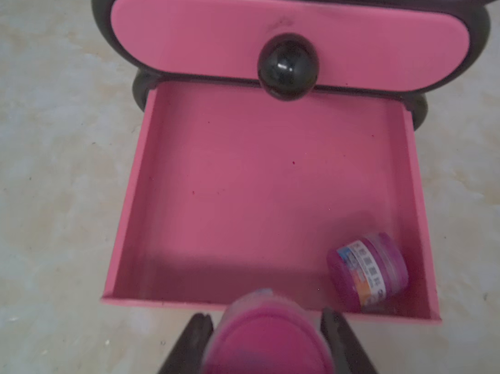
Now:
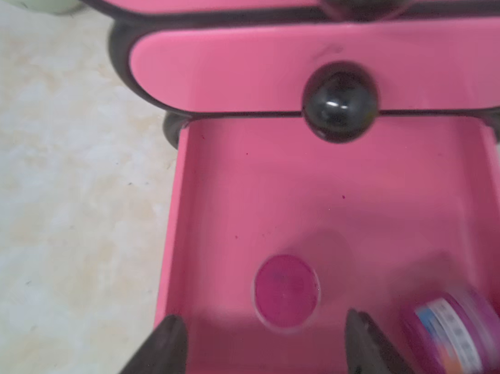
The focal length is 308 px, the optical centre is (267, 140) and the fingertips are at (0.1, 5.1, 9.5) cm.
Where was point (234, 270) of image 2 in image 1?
[190, 222]
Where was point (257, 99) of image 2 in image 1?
[220, 64]
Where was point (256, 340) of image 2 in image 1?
[203, 279]
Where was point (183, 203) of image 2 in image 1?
[146, 156]
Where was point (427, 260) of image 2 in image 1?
[353, 216]
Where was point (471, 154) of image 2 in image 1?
[395, 132]
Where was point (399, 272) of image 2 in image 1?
[329, 224]
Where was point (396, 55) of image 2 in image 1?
[333, 35]
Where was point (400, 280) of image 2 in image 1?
[328, 230]
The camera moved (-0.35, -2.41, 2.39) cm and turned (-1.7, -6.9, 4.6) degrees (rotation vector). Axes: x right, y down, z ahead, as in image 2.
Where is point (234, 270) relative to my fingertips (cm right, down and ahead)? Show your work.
In image 1: (190, 222)
Lens distortion: small
With the camera's turn undone = (190, 222) rotated by (1.7, 6.9, -4.6) degrees = (235, 215)
Parallax in y = 215 - 270 = -55 px
Pixels from centre = 215 - 140 = 75 px
Depth = (focal length × move down - pixels from centre × move ahead) / parallax = (308 × (-2.41) - 75 × 2.39) / (-55) = (-742.28 - 179.25) / (-55) = -921.53 / (-55) = 16.8 cm
Right of the camera ≈ -1.8 cm
Down from the camera ≈ 6.6 cm
Offset = (right, down, depth) - fingertips = (-1.8, 6.6, 16.8) - (0.1, 5.1, 9.5) = (-1.9, 1.5, 7.3) cm
Would closing now pinch that exact spot? no
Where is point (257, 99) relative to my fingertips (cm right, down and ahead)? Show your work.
In image 1: (220, 64)
Lens distortion: small
With the camera's turn undone = (220, 64) rotated by (1.7, 6.9, -4.6) degrees = (251, 58)
Parallax in y = 58 - 99 = -41 px
Pixels from centre = 58 - 140 = -82 px
Depth = (focal length × move down - pixels from centre × move ahead) / parallax = (308 × (-2.41) - (-82) × 2.39) / (-41) = (-742.28 - (-195.98)) / (-41) = -546.3 / (-41) = 13.3 cm
Right of the camera ≈ -0.4 cm
Down from the camera ≈ -1.6 cm
Offset = (right, down, depth) - fingertips = (-0.4, -1.6, 13.3) - (0.1, 5.1, 9.5) = (-0.5, -6.7, 3.8) cm
Would closing now pinch that exact spot? no
